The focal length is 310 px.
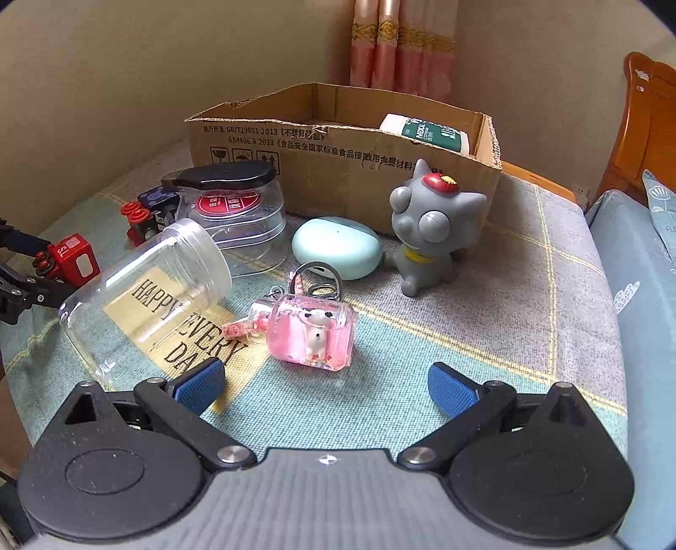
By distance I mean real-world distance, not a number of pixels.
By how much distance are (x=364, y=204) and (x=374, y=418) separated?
0.482ft

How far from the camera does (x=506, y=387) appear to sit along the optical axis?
0.271 ft

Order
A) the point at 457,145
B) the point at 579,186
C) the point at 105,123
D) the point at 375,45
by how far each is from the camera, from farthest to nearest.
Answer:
the point at 579,186 → the point at 375,45 → the point at 105,123 → the point at 457,145

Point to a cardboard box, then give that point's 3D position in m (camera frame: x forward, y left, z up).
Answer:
[338,156], at (0.203, -0.008, 0.091)

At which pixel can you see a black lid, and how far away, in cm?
[236,175], 19.7 cm

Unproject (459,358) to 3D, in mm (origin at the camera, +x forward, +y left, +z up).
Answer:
(162, -74, -38)

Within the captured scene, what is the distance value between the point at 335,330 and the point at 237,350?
0.060 meters

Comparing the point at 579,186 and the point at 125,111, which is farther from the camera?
the point at 579,186

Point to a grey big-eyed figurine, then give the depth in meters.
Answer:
(426, 226), 0.159 meters

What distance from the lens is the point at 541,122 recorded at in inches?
36.93

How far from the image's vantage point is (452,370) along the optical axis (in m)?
0.117

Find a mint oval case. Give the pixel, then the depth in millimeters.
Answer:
(335, 247), 193 millimeters

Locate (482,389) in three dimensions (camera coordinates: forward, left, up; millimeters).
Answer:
(91, -52, -33)

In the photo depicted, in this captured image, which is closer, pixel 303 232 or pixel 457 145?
pixel 303 232

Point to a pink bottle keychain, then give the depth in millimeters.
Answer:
(310, 329), 136 millimeters

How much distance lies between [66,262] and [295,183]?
0.600 feet

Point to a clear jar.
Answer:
(143,292)

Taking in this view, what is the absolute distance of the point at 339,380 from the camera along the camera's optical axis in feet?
0.502

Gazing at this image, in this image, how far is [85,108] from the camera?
251 mm

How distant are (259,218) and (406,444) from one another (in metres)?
0.149

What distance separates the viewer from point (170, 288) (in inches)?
7.64

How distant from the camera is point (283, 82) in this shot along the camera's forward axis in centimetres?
54.6

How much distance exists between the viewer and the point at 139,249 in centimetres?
15.1
